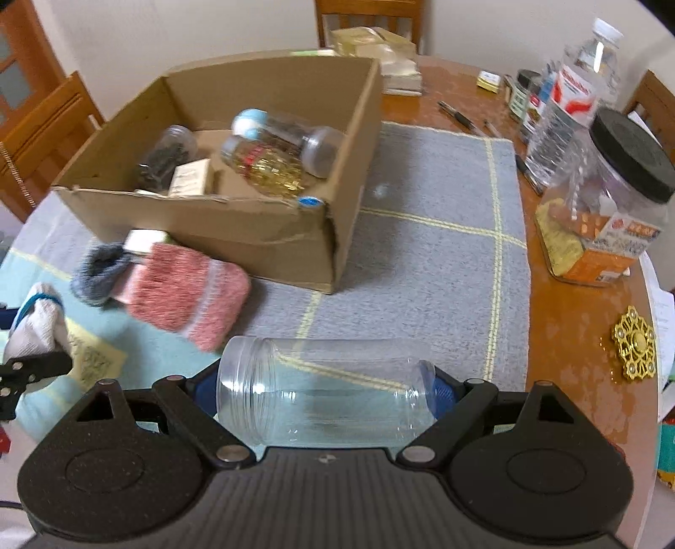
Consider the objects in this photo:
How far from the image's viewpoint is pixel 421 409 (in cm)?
11.2

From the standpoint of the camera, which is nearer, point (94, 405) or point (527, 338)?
point (94, 405)

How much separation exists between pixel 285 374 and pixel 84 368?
262 millimetres

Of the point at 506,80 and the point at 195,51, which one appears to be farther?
the point at 195,51

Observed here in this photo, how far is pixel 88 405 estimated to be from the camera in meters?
0.066

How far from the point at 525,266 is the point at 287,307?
21.6 cm

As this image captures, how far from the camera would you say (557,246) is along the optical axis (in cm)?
24.0

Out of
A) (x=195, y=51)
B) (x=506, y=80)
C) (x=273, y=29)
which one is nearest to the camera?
(x=506, y=80)

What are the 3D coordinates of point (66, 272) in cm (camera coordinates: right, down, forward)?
(-33.1, -2.2, 29.7)

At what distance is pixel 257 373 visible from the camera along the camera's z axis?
0.113 meters

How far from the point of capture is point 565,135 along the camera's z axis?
230mm

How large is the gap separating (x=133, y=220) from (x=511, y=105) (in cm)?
51.1

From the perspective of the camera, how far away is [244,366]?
113 mm

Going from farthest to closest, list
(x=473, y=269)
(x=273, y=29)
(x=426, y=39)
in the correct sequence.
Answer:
(x=273, y=29)
(x=426, y=39)
(x=473, y=269)

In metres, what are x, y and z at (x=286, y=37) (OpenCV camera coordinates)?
(-0.161, -1.006, 0.951)

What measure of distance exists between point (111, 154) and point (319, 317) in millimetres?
306

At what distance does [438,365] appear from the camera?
21.6 centimetres

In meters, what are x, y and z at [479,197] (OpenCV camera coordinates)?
(0.157, -0.094, 0.288)

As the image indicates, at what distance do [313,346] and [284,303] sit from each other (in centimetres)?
13.1

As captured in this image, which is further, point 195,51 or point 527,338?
point 195,51

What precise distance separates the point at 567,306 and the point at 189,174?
1.336ft

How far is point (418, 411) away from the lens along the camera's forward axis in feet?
0.366

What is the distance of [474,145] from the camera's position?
1.073 ft
